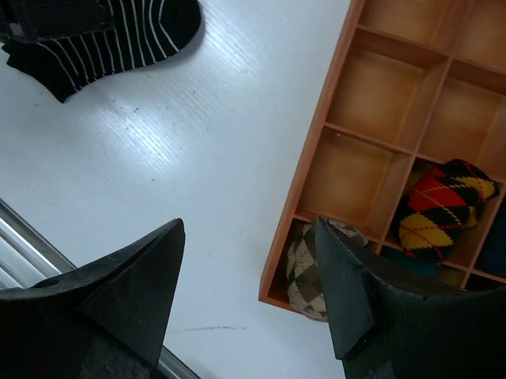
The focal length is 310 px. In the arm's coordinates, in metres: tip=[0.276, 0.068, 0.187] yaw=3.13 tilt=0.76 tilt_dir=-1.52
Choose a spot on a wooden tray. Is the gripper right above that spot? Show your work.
Wooden tray: pixel (413, 94)
Where the gripper would land: (265, 184)
Error right in the image ≈ 0.145 m
Error up in the image ≈ 0.091 m
Image right, in the arm's axes = (cos(yaw), sin(yaw)) = (cos(3.13), sin(3.13)) = (-1.000, 0.012)
Image up, in the arm's axes = (-sin(yaw), cos(yaw)) = (-0.012, -1.000)
Move = error right × image right + error up × image up = 0.145 × (-1.000, 0.012) + 0.091 × (-0.012, -1.000) = (-0.146, -0.089) m
New position = tip + move = (0.276, 0.068) + (-0.146, -0.089) = (0.130, -0.021) m
Distance to move = √((-0.146)² + (-0.089)²) = 0.171 m
Lined up (within 0.02 m)? 0.171 ≥ 0.02, so no
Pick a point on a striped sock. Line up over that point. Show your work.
Striped sock: pixel (153, 29)
Where the gripper would land: (265, 184)
Error right in the image ≈ -0.110 m
Error up in the image ≈ 0.154 m
Image right, in the arm's axes = (cos(yaw), sin(yaw)) = (cos(3.13), sin(3.13)) = (-1.000, 0.012)
Image up, in the arm's axes = (-sin(yaw), cos(yaw)) = (-0.012, -1.000)
Move = error right × image right + error up × image up = -0.110 × (-1.000, 0.012) + 0.154 × (-0.012, -1.000) = (0.108, -0.155) m
New position = tip + move = (0.276, 0.068) + (0.108, -0.155) = (0.384, -0.087) m
Distance to move = √(0.108² + (-0.155)²) = 0.189 m
Lined up to begin with (within 0.02 m)? 0.189 ≥ 0.02, so no
